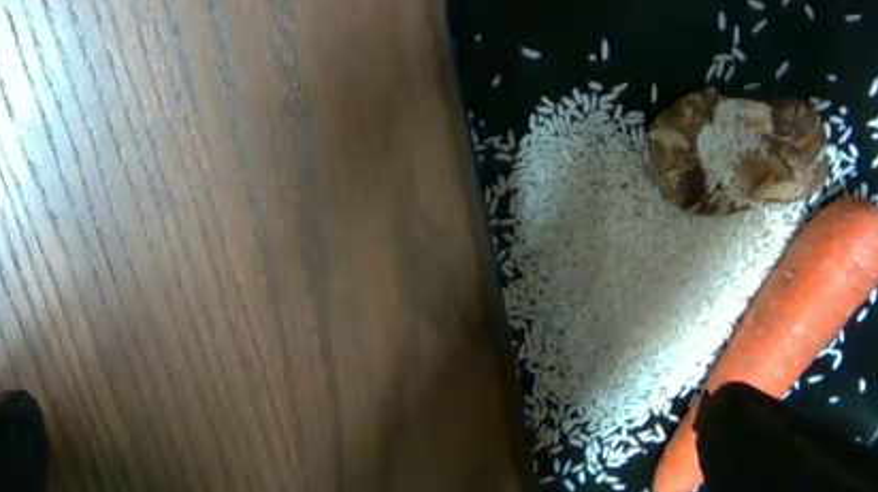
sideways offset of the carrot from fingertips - 0.160m to the right
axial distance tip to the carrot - 0.132m
